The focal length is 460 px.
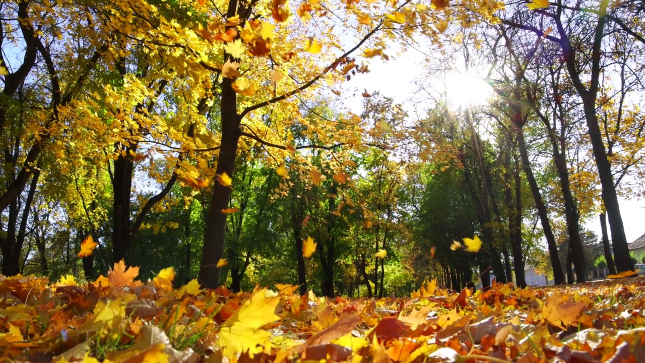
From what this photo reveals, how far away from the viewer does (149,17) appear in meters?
6.48

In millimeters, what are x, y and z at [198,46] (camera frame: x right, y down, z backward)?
(-1559, -1698, -5766)

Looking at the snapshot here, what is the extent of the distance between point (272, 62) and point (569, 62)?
7.97m

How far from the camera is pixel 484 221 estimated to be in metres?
20.2

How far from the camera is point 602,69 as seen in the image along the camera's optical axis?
12.0 metres

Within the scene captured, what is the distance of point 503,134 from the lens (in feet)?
61.5

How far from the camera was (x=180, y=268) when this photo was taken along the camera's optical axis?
2573cm

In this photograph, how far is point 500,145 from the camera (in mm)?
19828

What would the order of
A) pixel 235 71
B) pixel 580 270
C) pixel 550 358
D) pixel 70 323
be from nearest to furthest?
pixel 550 358 → pixel 70 323 → pixel 235 71 → pixel 580 270

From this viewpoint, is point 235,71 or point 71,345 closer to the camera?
point 71,345

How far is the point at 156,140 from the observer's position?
778 cm

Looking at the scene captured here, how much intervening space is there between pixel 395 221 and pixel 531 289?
2059 cm

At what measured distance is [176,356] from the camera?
119cm

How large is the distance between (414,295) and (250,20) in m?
3.99

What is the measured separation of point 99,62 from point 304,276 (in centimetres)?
1536

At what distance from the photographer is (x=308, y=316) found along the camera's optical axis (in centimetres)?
213

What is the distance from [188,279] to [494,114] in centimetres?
1614

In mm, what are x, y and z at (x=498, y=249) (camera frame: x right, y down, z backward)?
(7810, 3028, -20375)

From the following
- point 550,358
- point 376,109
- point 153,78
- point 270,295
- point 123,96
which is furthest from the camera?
point 376,109

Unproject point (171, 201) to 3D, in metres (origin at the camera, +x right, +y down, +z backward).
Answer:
(-4.42, 0.58, -13.46)

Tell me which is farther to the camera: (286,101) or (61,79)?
(61,79)

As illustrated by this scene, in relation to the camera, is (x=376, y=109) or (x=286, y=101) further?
(x=376, y=109)

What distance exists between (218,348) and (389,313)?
3.70ft
